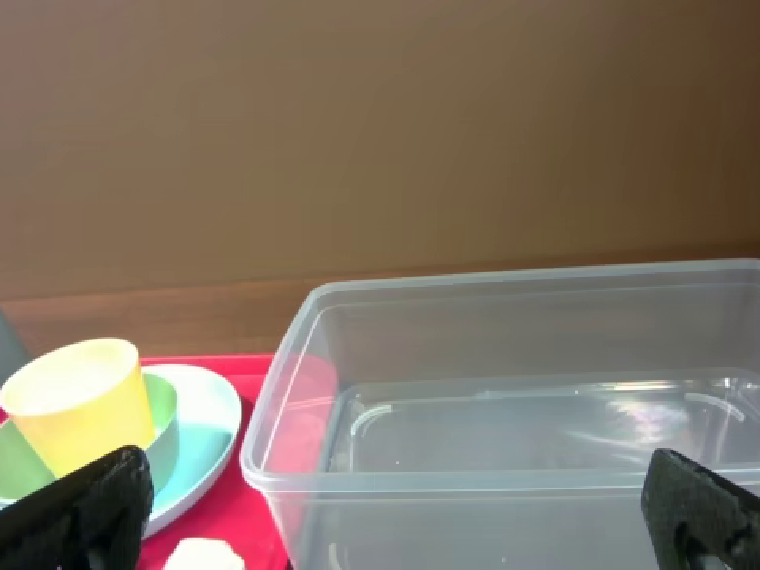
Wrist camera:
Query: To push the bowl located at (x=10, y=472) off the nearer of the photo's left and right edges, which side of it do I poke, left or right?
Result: right
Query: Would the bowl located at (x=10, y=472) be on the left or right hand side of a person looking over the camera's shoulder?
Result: left
